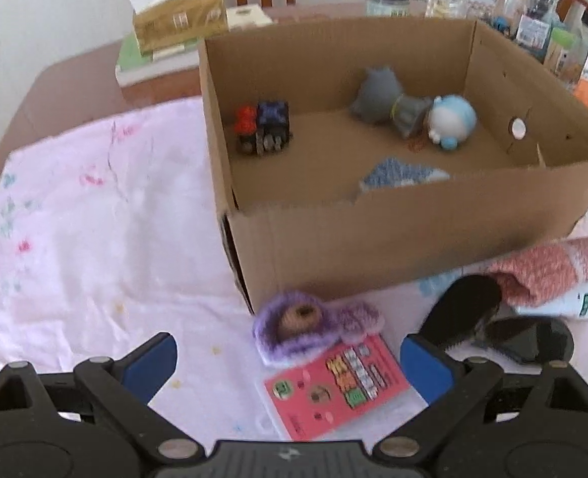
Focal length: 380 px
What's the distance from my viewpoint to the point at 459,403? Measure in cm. 7.0 cm
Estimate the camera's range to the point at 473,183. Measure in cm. 17.0 cm
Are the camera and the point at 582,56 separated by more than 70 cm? no
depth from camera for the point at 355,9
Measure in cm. 57.9 cm
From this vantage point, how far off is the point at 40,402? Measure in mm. 64 mm
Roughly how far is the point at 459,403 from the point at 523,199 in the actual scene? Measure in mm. 171 mm
